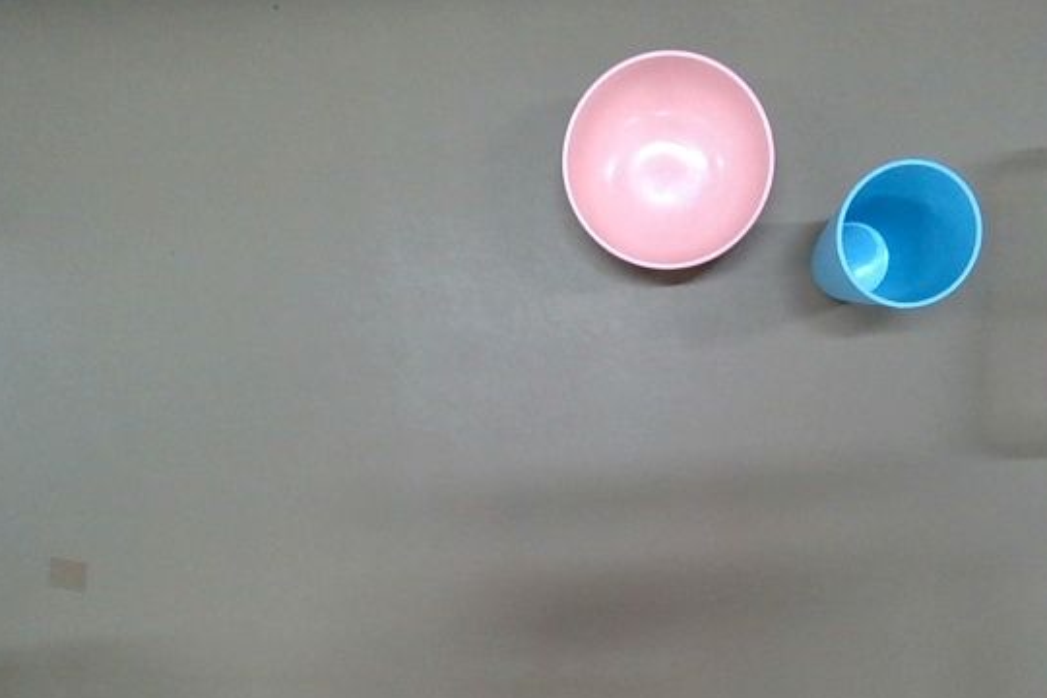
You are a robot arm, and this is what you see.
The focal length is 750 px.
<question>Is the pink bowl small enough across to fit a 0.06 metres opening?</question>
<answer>No</answer>
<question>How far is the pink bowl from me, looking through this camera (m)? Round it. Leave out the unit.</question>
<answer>0.52</answer>
